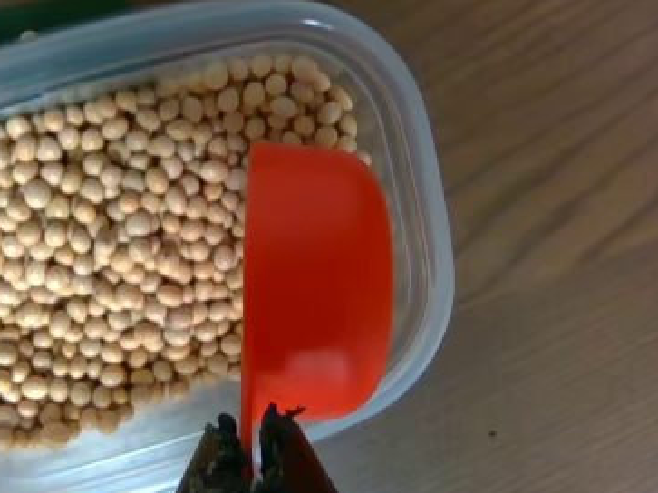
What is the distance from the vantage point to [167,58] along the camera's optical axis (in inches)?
5.55

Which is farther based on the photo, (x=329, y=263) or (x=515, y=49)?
(x=515, y=49)

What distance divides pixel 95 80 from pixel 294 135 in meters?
0.056

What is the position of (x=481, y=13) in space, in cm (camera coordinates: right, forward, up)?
(5.6, 23.5, 8.8)

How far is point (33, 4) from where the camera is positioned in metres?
0.183

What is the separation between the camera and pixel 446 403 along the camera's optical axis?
267 millimetres

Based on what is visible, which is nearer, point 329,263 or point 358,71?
point 329,263

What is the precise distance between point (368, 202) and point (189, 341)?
8.9 centimetres

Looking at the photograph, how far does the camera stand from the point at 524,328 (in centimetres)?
27.1

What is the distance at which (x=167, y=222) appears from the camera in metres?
0.160

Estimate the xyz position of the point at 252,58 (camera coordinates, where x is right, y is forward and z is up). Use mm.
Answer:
(-20, 155, 50)

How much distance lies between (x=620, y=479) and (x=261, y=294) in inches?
10.81

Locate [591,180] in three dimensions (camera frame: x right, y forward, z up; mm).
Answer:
(108, 266, 27)

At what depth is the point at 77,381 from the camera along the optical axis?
0.165 metres

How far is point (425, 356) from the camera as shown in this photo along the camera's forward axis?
16.9 centimetres

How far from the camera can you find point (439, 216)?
0.165 m

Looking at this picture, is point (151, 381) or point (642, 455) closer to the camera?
point (151, 381)

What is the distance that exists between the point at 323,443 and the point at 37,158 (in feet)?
0.550

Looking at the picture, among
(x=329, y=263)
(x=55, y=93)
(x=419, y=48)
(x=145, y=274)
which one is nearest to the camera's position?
(x=329, y=263)

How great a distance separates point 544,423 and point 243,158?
200 mm

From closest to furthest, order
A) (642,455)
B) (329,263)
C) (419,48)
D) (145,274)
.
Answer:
1. (329,263)
2. (145,274)
3. (419,48)
4. (642,455)

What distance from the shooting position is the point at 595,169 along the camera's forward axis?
26.6 cm

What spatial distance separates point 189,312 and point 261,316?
7.3 centimetres
